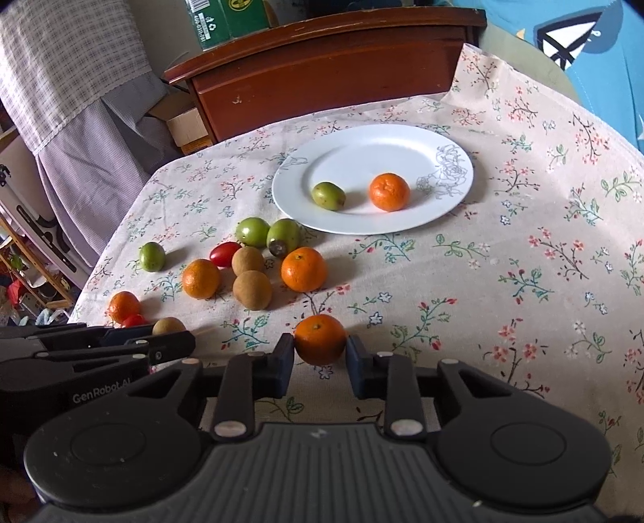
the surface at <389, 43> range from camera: 33 cm
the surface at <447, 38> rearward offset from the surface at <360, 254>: 8 cm
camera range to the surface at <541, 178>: 24 cm
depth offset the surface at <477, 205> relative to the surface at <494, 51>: -5 cm
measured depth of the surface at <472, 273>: 19 cm
